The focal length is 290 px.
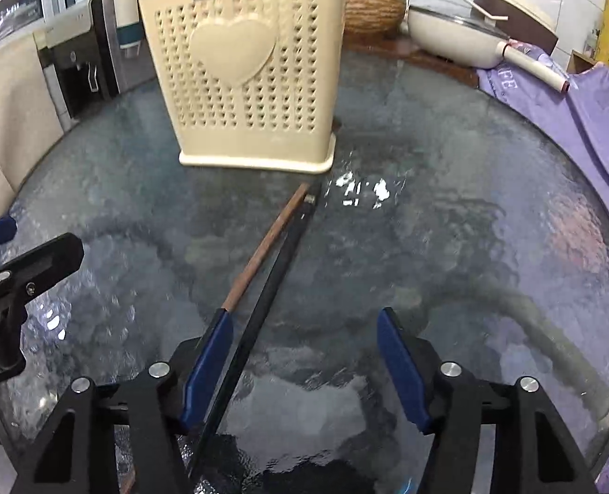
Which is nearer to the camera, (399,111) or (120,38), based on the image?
(399,111)

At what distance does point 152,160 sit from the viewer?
0.238m

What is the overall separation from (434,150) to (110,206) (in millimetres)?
301

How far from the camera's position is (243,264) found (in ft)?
0.544

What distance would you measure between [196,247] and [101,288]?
72 mm

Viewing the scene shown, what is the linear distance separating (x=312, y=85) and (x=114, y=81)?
2.653 feet

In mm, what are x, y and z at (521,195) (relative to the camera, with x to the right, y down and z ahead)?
(208, -47, 215)

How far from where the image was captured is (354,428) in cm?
10.9

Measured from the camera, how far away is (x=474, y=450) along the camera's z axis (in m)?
0.043

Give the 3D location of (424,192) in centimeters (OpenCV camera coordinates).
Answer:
(9.4, -4.2, 21.0)

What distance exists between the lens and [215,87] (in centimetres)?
17.2

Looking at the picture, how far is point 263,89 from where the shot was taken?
0.170m

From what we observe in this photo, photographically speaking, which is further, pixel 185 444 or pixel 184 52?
pixel 184 52

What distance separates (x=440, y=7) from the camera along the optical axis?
52.1 centimetres

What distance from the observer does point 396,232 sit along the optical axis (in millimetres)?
183

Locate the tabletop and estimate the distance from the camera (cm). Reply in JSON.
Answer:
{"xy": [468, 217], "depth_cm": 19.4}

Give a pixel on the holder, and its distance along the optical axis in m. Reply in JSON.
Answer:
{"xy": [243, 67], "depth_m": 0.157}

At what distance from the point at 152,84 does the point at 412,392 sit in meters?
0.552

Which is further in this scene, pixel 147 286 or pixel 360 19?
pixel 360 19
